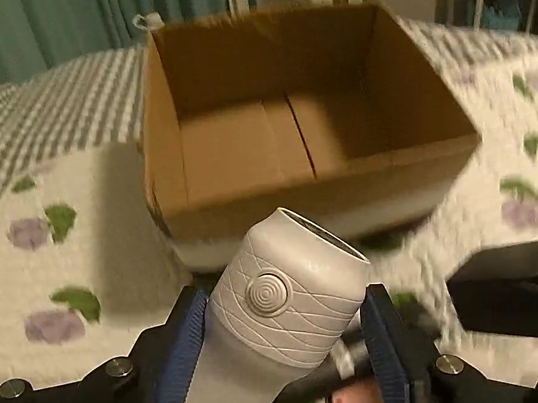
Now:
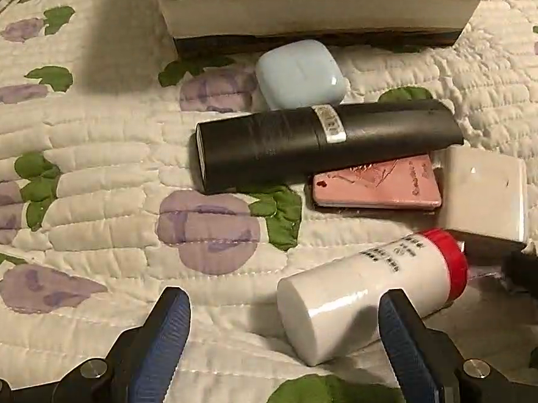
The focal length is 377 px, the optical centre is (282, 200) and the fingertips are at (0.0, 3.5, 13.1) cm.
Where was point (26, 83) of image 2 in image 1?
[56, 310]
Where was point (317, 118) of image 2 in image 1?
[332, 360]
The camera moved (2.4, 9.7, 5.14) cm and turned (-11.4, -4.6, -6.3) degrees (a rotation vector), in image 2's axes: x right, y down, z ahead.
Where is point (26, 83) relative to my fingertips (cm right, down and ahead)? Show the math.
Same point in image 1: (56, 310)
Lens distortion: too large to triangulate
Estimated depth: about 21.1 cm
Right of the camera: about -18.0 cm
Down from the camera: about -8.2 cm
Offset = (right, down, depth) - fingertips = (-18.0, -8.2, 21.1) - (0.0, 3.5, 13.1) = (-18.0, -11.7, 8.0) cm
Would the fingertips close on that exact spot? no
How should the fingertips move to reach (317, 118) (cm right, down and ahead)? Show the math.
Same point in image 1: (332, 360)
Lens distortion: too large to triangulate
Estimated depth: about 18.6 cm
Right of the camera = (x - centre x) * depth / focal length = (317 - 282) * 18.6 / 377 = 1.7 cm
Down from the camera = (y - centre y) * depth / focal length = (118 - 200) * 18.6 / 377 = -4.0 cm
Offset = (right, down, depth) - fingertips = (1.7, -4.0, 18.6) - (0.0, 3.5, 13.1) = (1.7, -7.5, 5.5) cm
Would the fingertips close on that exact spot? no
